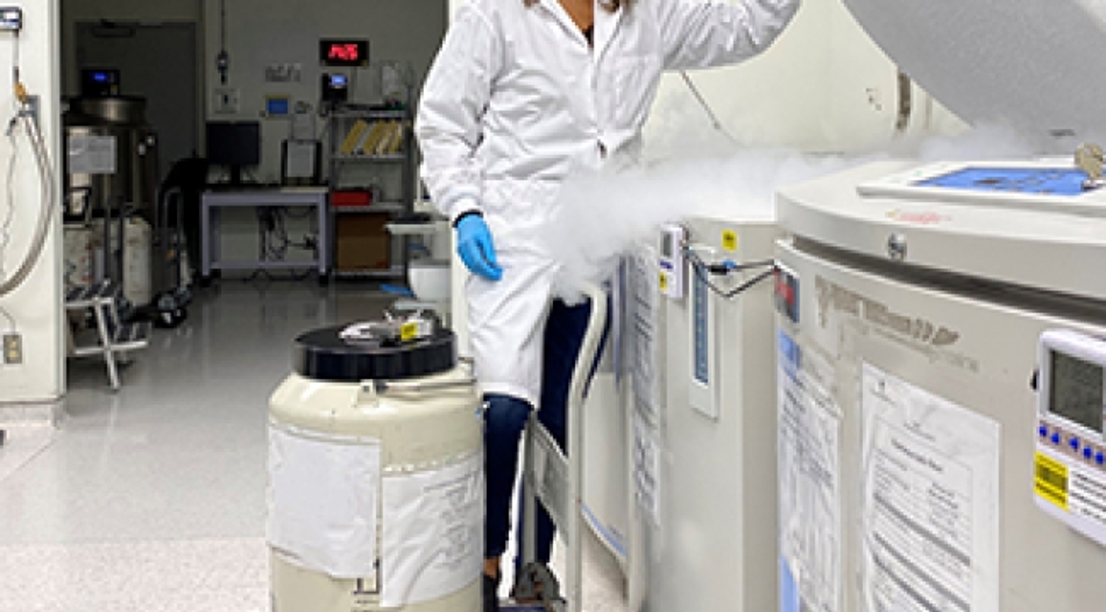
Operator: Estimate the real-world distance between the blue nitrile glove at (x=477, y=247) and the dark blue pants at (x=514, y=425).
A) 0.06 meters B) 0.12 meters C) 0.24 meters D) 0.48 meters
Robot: D
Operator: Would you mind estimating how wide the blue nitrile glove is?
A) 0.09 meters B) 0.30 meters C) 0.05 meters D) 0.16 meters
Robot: A
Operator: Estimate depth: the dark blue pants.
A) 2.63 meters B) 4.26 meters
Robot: B
